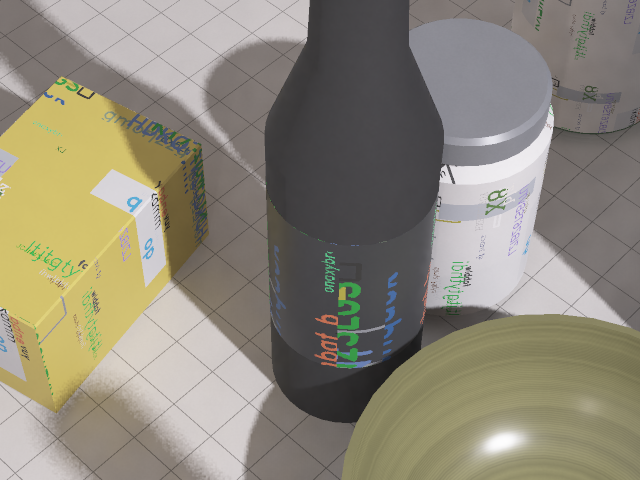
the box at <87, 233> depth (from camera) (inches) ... 22
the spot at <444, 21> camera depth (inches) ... 22
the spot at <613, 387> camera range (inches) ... 22
